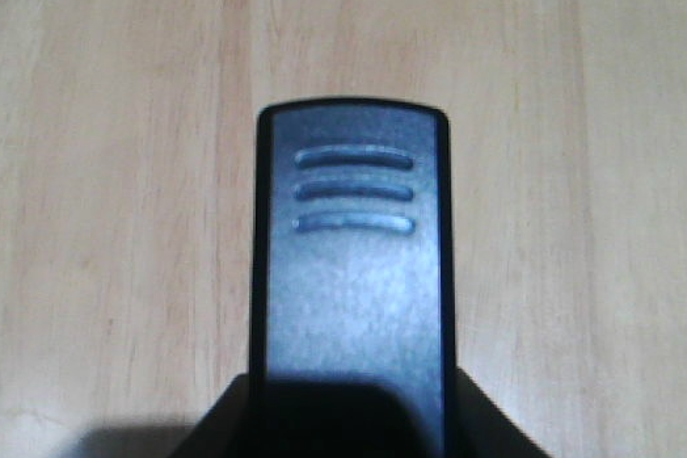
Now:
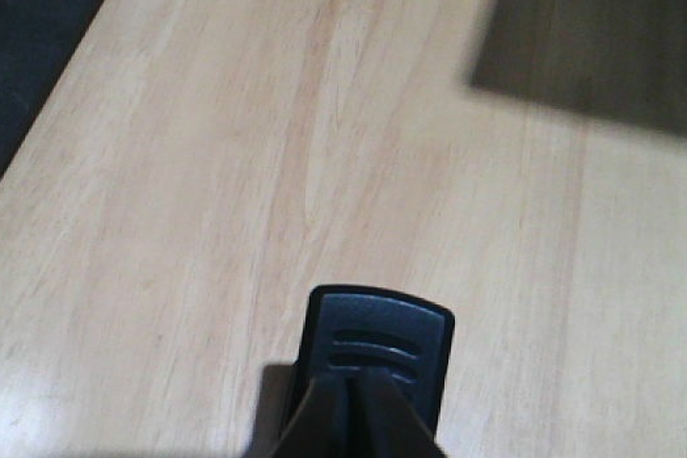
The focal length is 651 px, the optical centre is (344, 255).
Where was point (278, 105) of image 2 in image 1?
[203, 24]
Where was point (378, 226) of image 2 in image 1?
hidden
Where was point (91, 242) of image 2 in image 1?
[10, 226]
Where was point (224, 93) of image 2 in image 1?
[137, 23]
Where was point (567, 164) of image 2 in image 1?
[559, 27]
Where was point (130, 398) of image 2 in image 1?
[88, 398]
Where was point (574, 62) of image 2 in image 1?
out of view
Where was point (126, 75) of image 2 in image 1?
[18, 24]
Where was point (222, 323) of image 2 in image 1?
[181, 292]
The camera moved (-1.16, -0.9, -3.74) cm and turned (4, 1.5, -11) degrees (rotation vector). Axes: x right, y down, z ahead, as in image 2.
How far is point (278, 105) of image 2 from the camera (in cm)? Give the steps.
In image 1: (203, 24)
Lens distortion: small
Without the rotation = (203, 24) rotated by (-4, -1.5, 11) degrees = (230, 49)
Disparity in y = 49 - 105 = -56 px
Pixels from centre = 49 - 255 = -206 px
Depth = (focal length * move down - pixels from centre * move ahead) / disparity = (651 * (-0.9) - (-206) * (-3.74)) / (-56) = (-585.9 - 770.44) / (-56) = -1356.34 / (-56) = 24.2 cm
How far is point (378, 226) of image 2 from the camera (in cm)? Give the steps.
In image 1: hidden, so can't triangulate
Estimated depth ~ 23.6 cm
